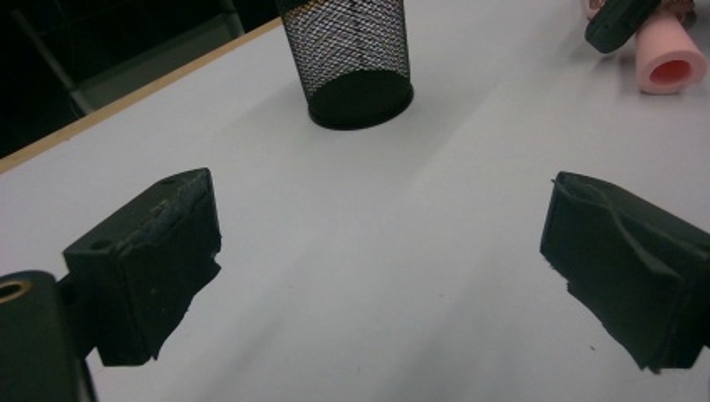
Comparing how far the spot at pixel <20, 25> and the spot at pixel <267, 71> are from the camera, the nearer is the spot at pixel <267, 71>.
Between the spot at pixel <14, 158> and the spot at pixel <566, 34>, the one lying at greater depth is the spot at pixel <14, 158>.
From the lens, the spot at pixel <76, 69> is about 54.8 inches away.
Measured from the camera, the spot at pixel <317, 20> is 8.7 inches away.
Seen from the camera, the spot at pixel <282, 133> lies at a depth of 10.9 inches.
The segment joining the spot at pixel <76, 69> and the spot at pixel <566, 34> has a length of 66.9 inches.
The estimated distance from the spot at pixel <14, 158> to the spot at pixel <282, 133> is 12.1 inches.
